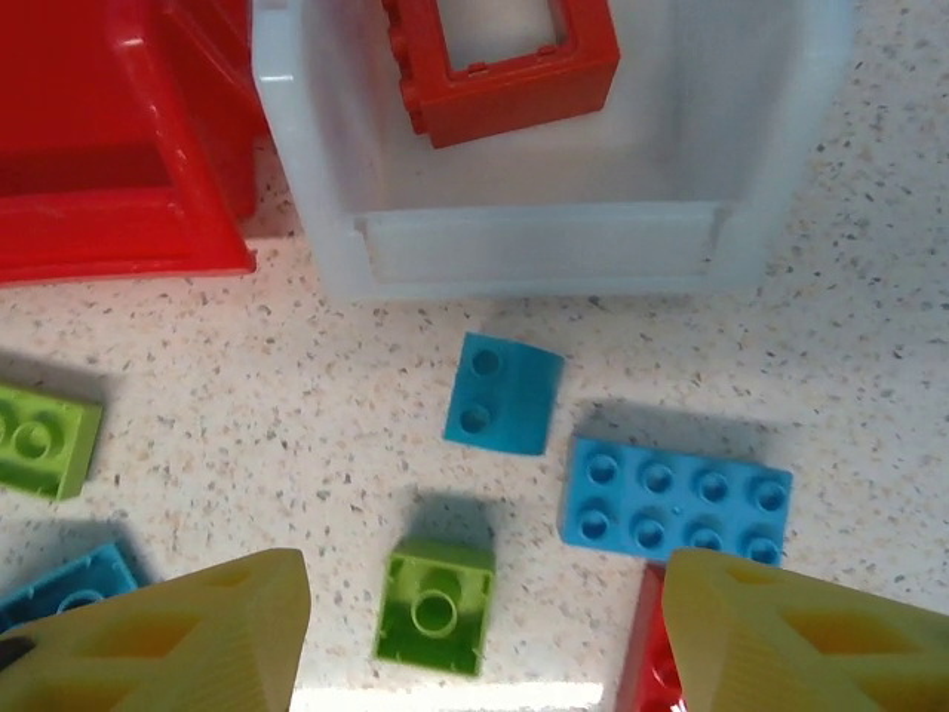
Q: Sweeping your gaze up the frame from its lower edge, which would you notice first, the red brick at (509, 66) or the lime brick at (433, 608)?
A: the lime brick
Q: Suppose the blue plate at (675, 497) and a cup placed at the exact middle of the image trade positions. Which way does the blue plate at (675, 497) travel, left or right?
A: left
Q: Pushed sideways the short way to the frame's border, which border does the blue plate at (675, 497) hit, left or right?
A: right
